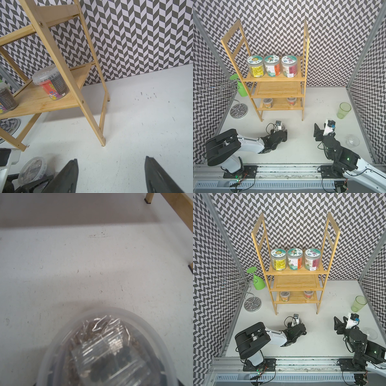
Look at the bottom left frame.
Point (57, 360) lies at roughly 0.084 meters from the camera.
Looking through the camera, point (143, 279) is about 0.159 meters away.
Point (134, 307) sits 0.137 meters from the camera.
